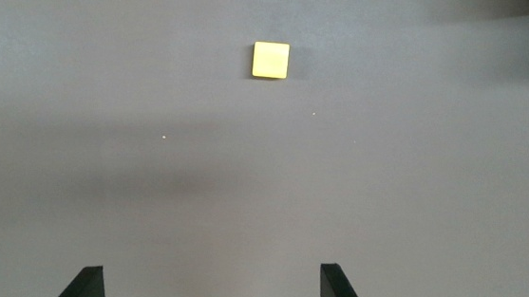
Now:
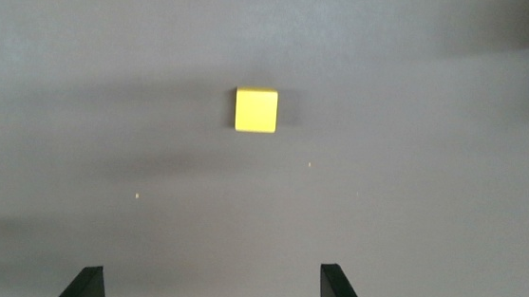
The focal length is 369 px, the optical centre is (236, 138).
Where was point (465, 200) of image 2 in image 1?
[449, 151]
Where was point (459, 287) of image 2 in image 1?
[443, 231]
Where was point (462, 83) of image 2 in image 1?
[445, 47]
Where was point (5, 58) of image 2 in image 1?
[61, 13]
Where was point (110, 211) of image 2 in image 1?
[140, 149]
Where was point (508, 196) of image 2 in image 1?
[486, 148]
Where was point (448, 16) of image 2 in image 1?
out of view
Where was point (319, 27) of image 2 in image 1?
out of view
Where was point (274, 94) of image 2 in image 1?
[287, 46]
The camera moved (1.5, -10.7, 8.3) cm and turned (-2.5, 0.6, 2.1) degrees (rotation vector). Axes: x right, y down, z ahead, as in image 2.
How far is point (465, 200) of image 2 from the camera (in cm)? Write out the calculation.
In image 1: (449, 151)
Lens distortion: small
Without the rotation = (449, 151) rotated by (2.5, -0.6, -2.1) degrees = (444, 127)
Parallax in y = 127 - 200 = -73 px
Pixels from centre = 127 - 138 = -11 px
Depth = (focal length * move down - pixels from centre * move ahead) / parallax = (369 * (-10.7) - (-11) * 8.3) / (-73) = (-3948.3 - (-91.3)) / (-73) = -3857 / (-73) = 52.8 cm
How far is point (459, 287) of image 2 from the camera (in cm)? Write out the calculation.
In image 1: (443, 231)
Lens distortion: small
Without the rotation = (443, 231) rotated by (2.5, -0.6, -2.1) degrees = (439, 206)
Parallax in y = 206 - 287 = -81 px
Pixels from centre = 206 - 138 = 68 px
Depth = (focal length * move down - pixels from centre * move ahead) / parallax = (369 * (-10.7) - 68 * 8.3) / (-81) = (-3948.3 - 564.4) / (-81) = -4512.7 / (-81) = 55.7 cm
